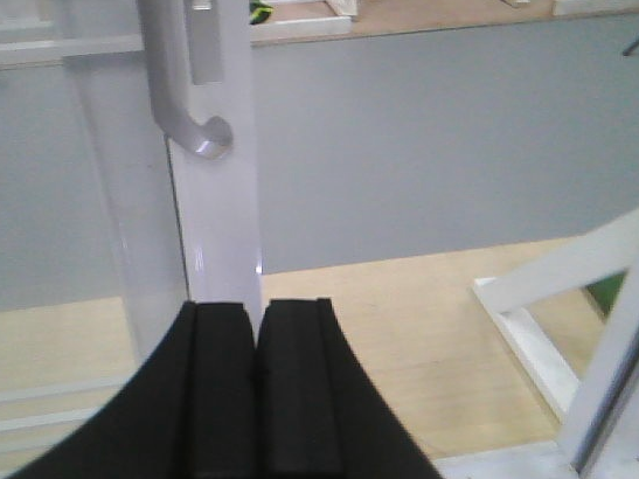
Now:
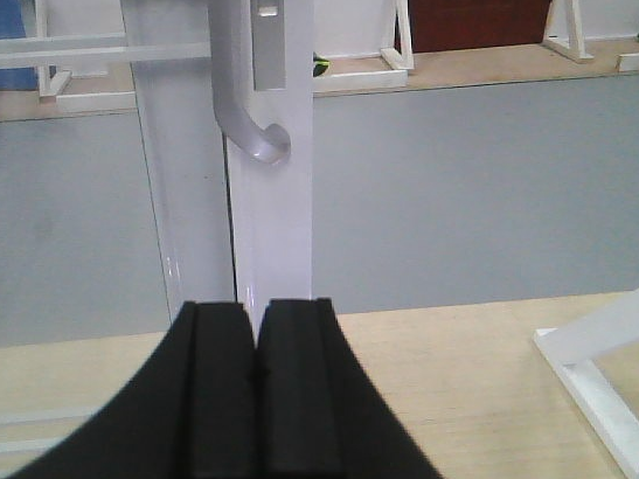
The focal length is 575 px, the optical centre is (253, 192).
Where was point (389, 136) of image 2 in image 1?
[334, 87]
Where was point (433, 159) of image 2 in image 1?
[377, 110]
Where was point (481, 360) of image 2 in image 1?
[424, 310]
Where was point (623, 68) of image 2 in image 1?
[557, 12]
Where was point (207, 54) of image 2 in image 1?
[140, 48]
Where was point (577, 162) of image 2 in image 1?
[513, 110]
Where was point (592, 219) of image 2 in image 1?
[527, 166]
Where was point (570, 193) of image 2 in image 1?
[507, 141]
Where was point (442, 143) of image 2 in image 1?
[385, 93]
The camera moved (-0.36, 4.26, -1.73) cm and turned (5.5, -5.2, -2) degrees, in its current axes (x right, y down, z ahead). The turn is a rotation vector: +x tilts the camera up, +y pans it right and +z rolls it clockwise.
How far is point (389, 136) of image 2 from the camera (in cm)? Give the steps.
In image 1: (334, 87)
Lens distortion: small
Corrected for the turn = (334, 87) rotated by (-5.5, 5.2, 2) degrees = (389, 146)
Disparity in y = 146 - 136 = 10 px
Pixels from centre = 146 - 192 = -46 px
Depth = (focal length * move down - pixels from centre * move ahead) / disparity = (575 * 4.26 - (-46) * (-1.73)) / 10 = (2449.5 - 79.58) / 10 = 2369.92 / 10 = 237.0 cm
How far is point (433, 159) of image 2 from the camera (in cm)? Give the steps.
In image 1: (377, 110)
Lens distortion: small
Corrected for the turn = (377, 110) rotated by (-5.5, 5.2, 2) degrees = (433, 170)
Disparity in y = 170 - 159 = 11 px
Pixels from centre = 170 - 192 = -22 px
Depth = (focal length * move down - pixels from centre * move ahead) / disparity = (575 * 4.26 - (-22) * (-1.73)) / 11 = (2449.5 - 38.06) / 11 = 2411.44 / 11 = 219.2 cm
